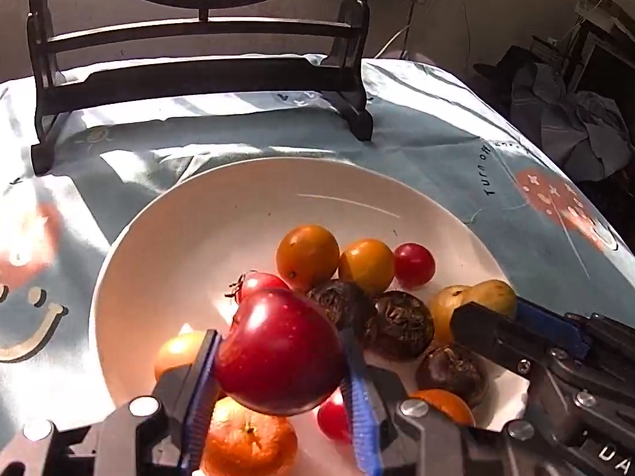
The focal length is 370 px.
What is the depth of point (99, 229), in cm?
24.5
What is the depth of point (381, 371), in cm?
9.4
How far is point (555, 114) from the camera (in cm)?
79.1
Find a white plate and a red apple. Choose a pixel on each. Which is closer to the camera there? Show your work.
White plate: pixel (167, 274), depth: about 21.6 cm
Red apple: pixel (279, 360), depth: about 9.2 cm
Depths: 9.2 < 21.6
Closer to the camera: red apple
